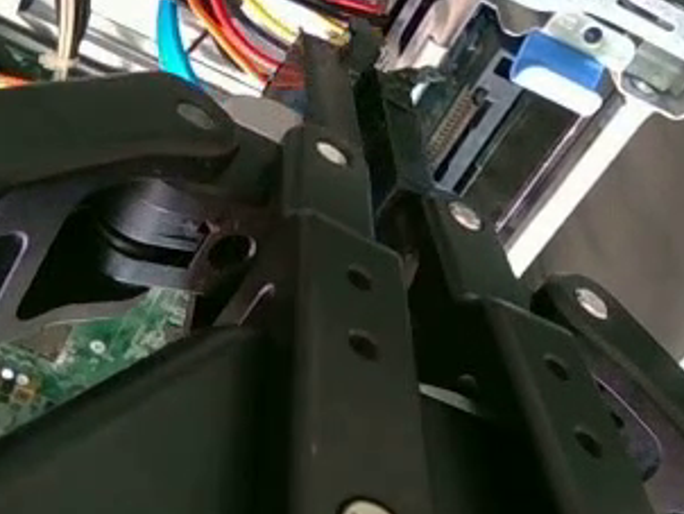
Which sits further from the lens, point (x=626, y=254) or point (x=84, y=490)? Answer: point (x=626, y=254)
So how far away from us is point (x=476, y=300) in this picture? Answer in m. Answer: 0.109 m
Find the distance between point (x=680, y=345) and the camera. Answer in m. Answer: 0.206 m
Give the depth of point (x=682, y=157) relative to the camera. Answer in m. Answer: 0.268 m
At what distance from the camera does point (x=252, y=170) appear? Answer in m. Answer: 0.116 m
